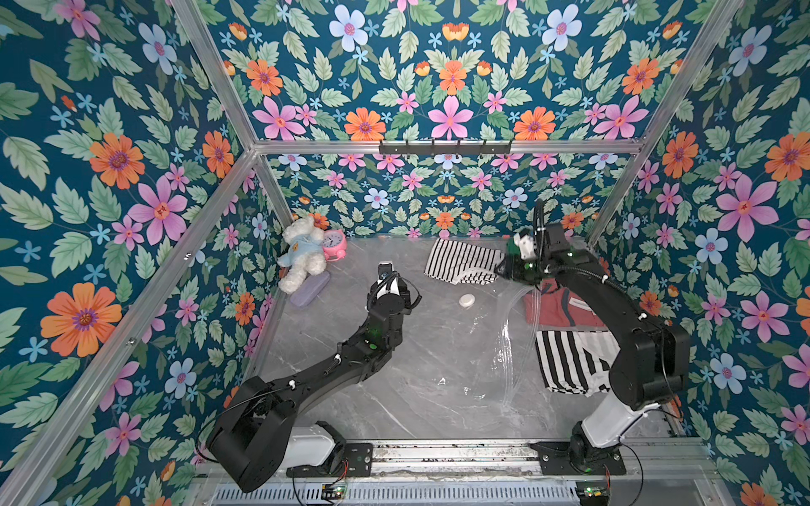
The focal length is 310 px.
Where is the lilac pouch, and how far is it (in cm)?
(313, 283), 105.2 cm
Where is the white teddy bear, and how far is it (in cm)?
(305, 253), 107.8 cm
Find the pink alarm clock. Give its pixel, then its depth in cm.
(334, 240), 118.6 cm
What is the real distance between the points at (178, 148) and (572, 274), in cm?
89.9
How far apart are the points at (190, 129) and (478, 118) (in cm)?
73.3
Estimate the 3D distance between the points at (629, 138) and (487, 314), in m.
0.69
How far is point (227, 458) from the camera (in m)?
0.42
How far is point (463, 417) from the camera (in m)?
0.82
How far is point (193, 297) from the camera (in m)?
0.75
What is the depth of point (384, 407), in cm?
83.5
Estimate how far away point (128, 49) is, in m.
0.58
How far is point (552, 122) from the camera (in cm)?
90.9
